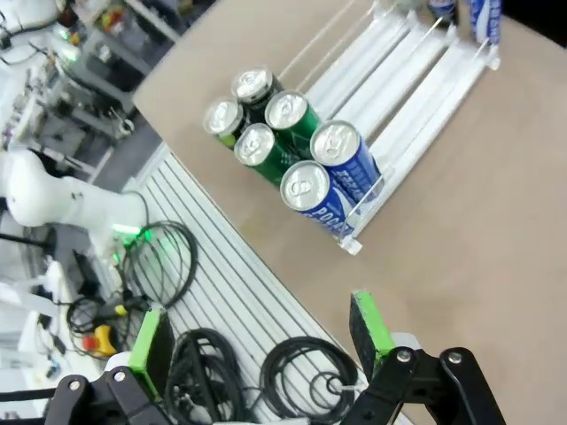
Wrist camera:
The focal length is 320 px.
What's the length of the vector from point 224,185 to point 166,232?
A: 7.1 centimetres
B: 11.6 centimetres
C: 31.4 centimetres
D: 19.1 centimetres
C
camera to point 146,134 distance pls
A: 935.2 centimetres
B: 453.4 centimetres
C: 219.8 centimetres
C
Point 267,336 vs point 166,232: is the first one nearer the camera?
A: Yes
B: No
A
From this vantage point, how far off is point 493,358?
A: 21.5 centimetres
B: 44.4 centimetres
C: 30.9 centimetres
C
